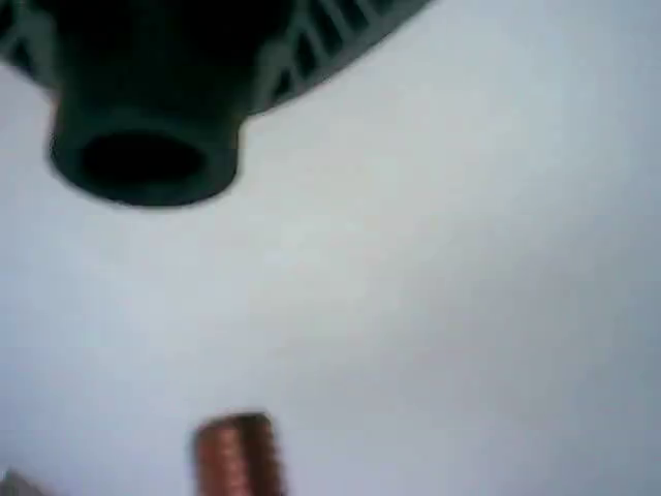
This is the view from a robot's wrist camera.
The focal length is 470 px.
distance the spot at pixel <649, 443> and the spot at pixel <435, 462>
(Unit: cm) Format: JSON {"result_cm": 10.0}
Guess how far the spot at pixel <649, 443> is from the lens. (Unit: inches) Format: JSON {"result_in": 8.4}
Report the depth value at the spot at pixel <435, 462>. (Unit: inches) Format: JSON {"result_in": 8.3}
